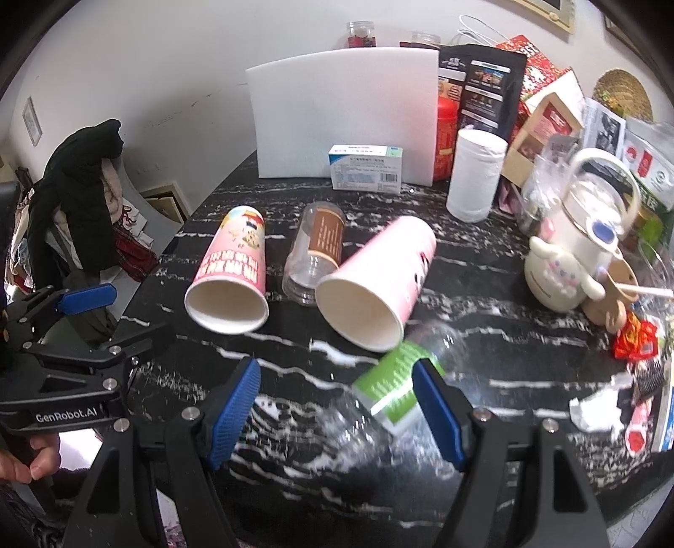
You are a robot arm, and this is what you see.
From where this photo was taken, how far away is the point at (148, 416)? Roughly 8.8 in
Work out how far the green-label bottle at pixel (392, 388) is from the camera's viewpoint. Roughly 6.8 in
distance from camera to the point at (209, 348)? Roughly 10.8 in
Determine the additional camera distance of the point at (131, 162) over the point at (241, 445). Roughly 21.8 in
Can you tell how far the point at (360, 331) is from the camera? Roughly 9.8 in
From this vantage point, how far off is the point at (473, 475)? Roughly 1.9 in
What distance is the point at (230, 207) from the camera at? Roughly 17.8 in
